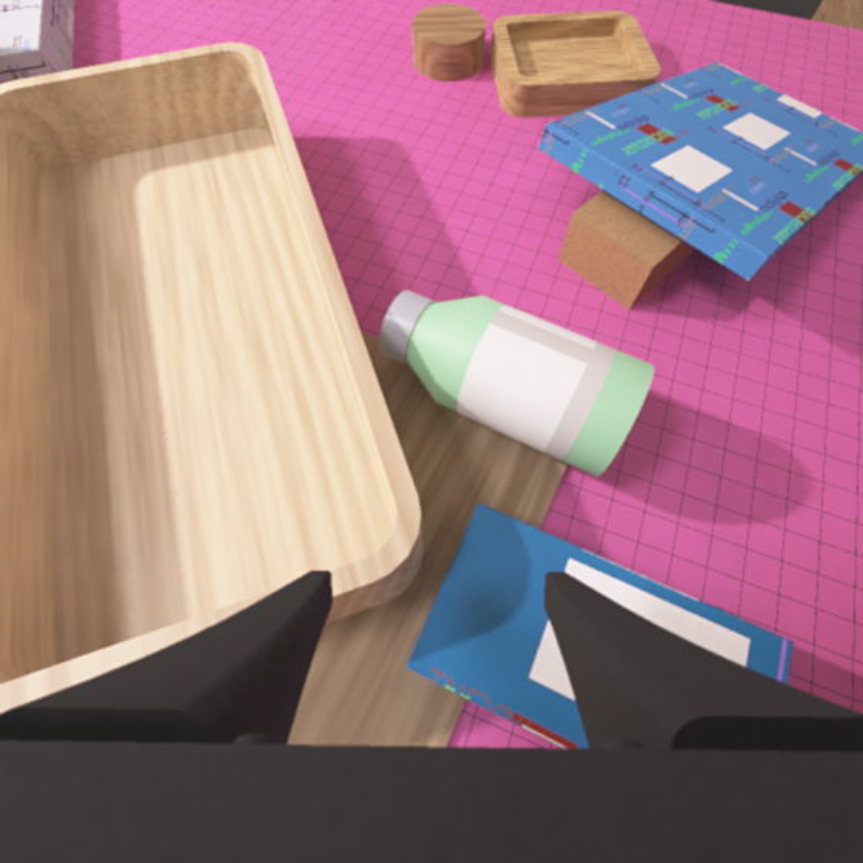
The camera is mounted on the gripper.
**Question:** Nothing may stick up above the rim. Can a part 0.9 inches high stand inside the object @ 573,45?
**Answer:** Nope.

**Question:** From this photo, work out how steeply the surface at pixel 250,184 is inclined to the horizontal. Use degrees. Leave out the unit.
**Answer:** 0

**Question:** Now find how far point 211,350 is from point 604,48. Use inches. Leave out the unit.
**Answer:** 13.4

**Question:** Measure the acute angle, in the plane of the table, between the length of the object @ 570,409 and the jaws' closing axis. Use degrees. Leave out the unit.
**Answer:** 27

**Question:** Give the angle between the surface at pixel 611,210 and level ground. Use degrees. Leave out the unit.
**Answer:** 0

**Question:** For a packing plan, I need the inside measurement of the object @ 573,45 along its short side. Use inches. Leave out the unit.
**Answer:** 2.5

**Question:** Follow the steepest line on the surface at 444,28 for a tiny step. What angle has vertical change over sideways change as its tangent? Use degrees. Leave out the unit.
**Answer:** 0

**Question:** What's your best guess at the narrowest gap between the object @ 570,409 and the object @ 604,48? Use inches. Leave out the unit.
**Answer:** 7.3

